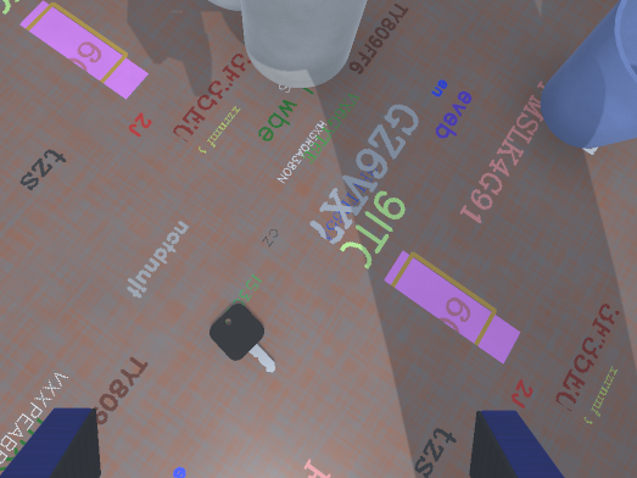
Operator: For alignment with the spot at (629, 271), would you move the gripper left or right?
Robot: right
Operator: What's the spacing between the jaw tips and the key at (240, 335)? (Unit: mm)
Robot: 189 millimetres
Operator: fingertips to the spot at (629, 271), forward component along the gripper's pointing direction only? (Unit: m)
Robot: 0.203 metres
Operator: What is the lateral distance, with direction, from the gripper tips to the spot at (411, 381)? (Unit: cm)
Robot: right by 7.0 centimetres
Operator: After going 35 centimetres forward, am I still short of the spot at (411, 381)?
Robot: nope
